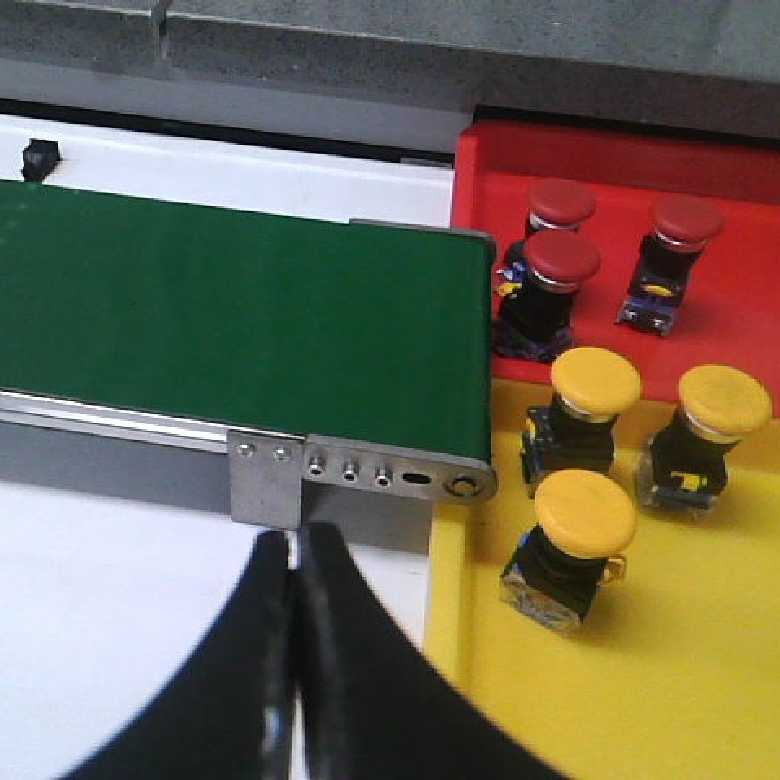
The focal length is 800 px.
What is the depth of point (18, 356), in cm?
36.2
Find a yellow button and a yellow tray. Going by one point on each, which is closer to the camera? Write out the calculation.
Yellow button: at (584, 512), depth ~ 30.5 cm
Yellow tray: at (684, 678), depth ~ 33.6 cm
Depths: 30.5 < 33.6
Closer: yellow button
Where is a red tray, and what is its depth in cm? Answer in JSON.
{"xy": [746, 316], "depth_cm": 48.9}
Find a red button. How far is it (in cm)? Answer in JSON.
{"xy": [684, 218], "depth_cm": 42.9}
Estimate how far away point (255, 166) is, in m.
0.60
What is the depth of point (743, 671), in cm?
33.8
